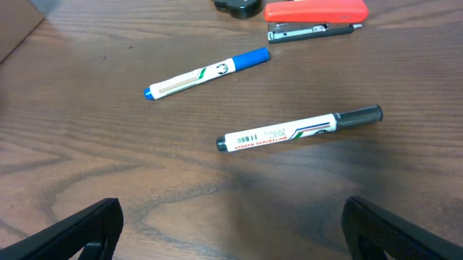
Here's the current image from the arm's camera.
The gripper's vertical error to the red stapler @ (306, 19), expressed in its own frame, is 7cm up.
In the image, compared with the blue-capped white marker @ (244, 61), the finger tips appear lower.
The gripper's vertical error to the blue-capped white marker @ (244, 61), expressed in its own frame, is 3cm up.
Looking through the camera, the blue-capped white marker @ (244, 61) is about 25cm away.
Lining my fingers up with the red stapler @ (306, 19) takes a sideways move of 8cm to the right.
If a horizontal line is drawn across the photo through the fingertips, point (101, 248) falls below it.
